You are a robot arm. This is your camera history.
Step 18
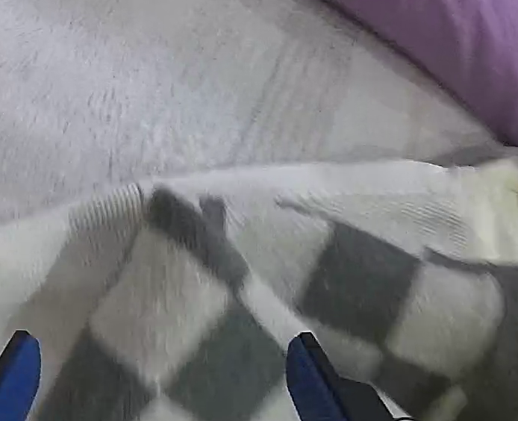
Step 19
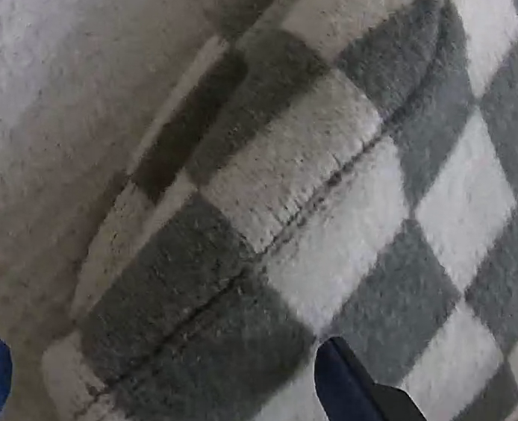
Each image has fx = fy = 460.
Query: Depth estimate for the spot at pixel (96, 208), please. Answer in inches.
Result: The range from the camera to the spot at pixel (96, 208) is 5.4 in.
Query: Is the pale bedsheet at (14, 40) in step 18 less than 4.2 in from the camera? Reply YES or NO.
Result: NO
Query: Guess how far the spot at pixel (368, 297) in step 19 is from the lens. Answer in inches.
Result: The estimated depth of the spot at pixel (368, 297) in step 19 from the camera is 5.2 in.
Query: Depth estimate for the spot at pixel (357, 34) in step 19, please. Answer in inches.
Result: The image puts the spot at pixel (357, 34) in step 19 at a depth of 4.6 in.
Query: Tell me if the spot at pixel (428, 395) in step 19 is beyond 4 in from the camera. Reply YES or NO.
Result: YES
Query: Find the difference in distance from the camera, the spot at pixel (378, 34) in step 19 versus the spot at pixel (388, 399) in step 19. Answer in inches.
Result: Depth-wise, the spot at pixel (378, 34) in step 19 exceeds the spot at pixel (388, 399) in step 19 by 1.1 in.
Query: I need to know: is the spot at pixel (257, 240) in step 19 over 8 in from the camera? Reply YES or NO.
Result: NO
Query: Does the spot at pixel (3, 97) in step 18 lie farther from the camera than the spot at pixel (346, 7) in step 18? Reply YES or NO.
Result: NO
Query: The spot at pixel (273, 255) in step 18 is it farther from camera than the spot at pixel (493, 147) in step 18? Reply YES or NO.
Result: NO
